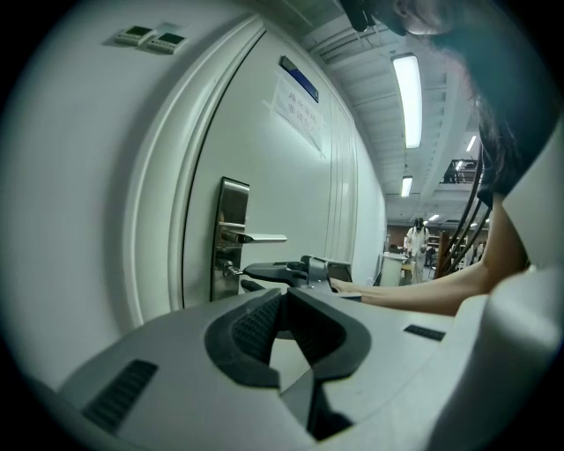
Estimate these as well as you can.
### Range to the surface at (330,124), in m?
0.628

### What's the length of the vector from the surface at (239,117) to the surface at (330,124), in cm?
59.5

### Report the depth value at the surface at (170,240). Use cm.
20.1

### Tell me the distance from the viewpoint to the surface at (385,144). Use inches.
62.9

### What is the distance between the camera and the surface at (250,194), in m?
0.321

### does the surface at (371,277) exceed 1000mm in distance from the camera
Yes

